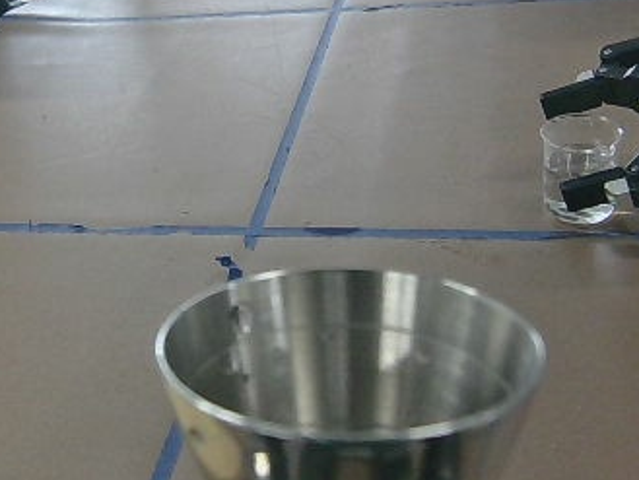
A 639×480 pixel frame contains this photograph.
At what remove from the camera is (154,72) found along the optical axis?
0.877 meters

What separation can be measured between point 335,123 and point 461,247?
7.92 inches

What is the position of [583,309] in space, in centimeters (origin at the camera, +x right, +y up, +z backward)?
(15.3, -4.0, -53.9)

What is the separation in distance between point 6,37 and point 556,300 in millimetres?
716

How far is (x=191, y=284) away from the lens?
598mm

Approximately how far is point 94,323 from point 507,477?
10.69 inches

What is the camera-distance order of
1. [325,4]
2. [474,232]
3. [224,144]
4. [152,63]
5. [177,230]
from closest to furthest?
[474,232] < [177,230] < [224,144] < [152,63] < [325,4]

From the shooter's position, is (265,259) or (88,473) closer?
(88,473)

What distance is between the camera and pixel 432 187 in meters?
0.659

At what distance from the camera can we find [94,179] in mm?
722

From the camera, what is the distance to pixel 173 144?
0.755 m

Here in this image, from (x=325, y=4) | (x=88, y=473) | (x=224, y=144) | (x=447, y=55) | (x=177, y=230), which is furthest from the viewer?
(x=325, y=4)

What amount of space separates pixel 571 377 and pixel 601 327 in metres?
0.045

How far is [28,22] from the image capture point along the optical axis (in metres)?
1.027

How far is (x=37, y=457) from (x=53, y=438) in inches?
0.56

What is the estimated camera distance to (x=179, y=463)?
1.566 feet

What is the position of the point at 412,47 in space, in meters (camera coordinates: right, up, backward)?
(0.089, 0.183, -0.854)

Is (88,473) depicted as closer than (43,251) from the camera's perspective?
Yes

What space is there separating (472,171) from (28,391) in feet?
1.131

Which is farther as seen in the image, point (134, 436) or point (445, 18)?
point (445, 18)

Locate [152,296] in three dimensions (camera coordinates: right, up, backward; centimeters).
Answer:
(-10.9, -3.7, -59.1)

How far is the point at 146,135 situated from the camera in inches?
30.44

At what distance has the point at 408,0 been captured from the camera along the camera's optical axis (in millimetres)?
950
